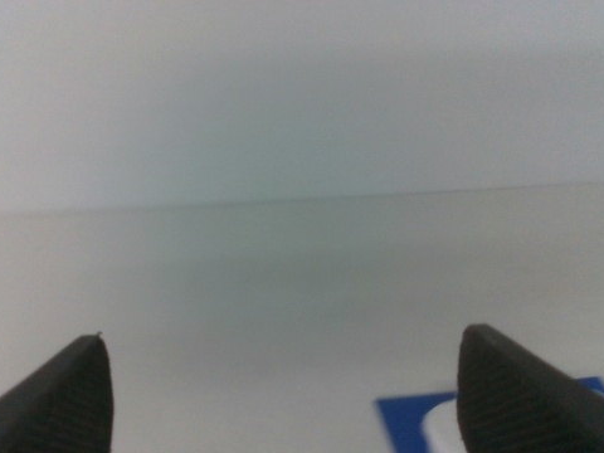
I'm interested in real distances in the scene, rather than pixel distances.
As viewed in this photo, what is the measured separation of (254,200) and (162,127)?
13.3 cm

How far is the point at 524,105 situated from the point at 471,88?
6.8cm

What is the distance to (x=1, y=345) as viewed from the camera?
0.433 meters

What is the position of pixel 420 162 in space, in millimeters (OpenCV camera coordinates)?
(132, -71, 643)

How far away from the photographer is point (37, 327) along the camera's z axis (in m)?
0.451

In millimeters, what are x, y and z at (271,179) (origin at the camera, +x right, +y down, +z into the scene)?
(-33, -51, 613)

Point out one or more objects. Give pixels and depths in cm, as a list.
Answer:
- mat (405, 422): 40.7 cm
- shoe (444, 433): 38.1 cm

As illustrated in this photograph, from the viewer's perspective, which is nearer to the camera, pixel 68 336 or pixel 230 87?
pixel 68 336

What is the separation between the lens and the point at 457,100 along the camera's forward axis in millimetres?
600

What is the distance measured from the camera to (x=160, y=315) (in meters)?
0.477

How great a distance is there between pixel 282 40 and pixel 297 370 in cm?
29.5

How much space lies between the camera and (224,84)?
1.766ft

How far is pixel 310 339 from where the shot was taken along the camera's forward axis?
1.537 feet

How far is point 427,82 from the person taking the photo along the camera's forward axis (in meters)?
0.580

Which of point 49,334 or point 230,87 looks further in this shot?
point 230,87

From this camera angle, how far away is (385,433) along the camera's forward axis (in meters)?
0.399

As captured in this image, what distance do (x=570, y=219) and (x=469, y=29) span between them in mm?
248
